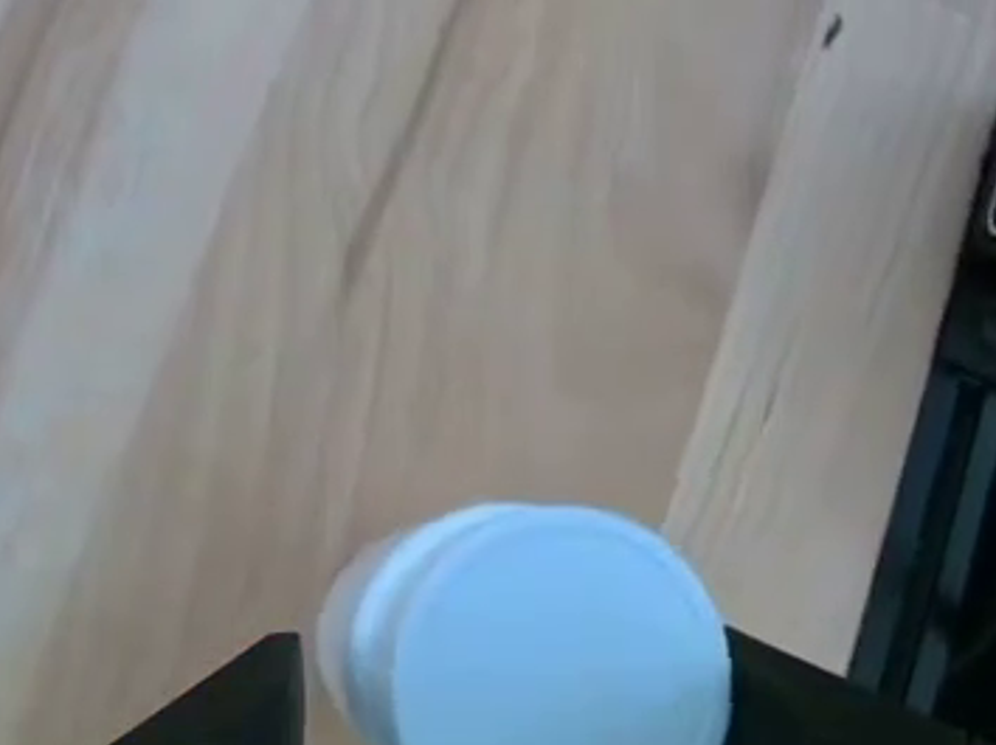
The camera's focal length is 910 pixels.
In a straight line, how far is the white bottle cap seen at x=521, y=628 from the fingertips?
2.2cm
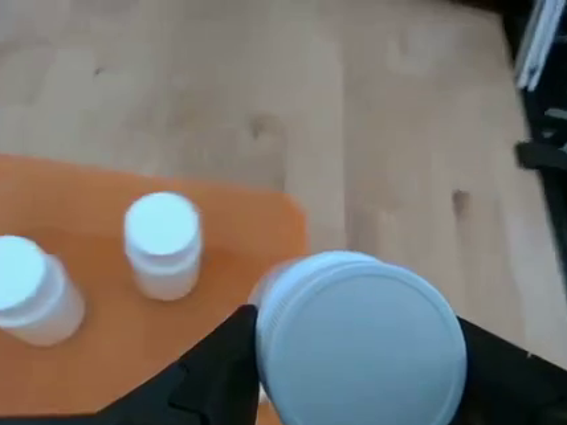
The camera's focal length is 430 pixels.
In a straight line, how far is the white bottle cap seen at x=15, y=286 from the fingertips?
15.0cm
